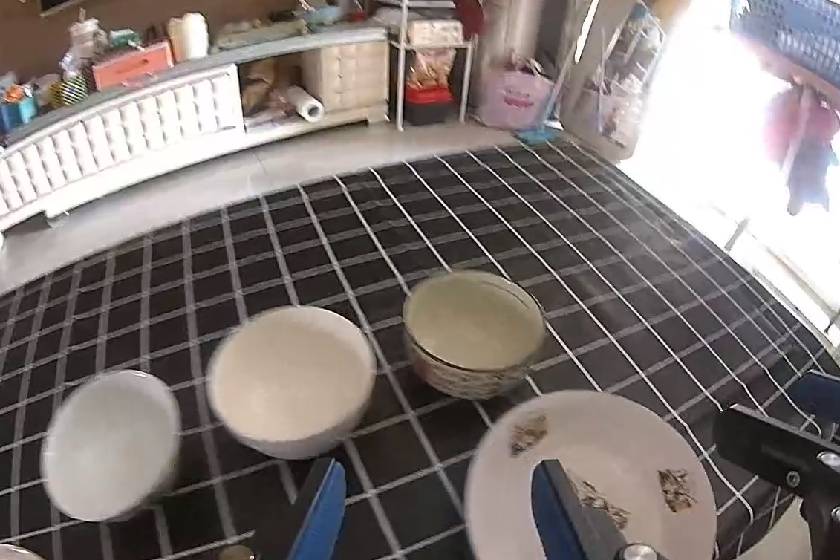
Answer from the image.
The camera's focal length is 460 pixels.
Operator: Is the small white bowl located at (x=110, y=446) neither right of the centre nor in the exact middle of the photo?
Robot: Yes
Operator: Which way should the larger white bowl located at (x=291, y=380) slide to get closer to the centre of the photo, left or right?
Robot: Right
